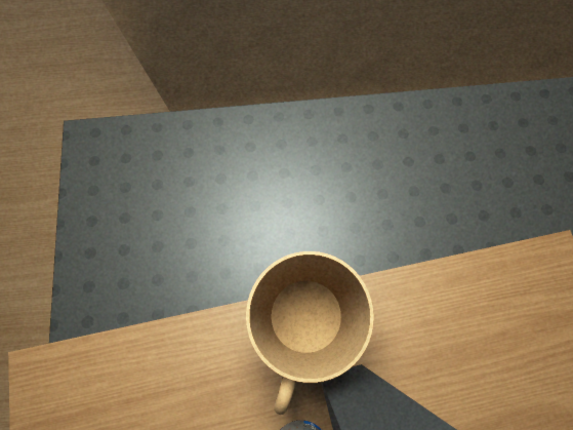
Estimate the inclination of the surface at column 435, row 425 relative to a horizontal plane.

90 degrees

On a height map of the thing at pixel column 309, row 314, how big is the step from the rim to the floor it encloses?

106 mm

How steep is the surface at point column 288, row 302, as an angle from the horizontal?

0 degrees

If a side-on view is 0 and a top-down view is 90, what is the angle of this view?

74 degrees

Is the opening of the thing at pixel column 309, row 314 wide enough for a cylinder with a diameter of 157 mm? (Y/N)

N

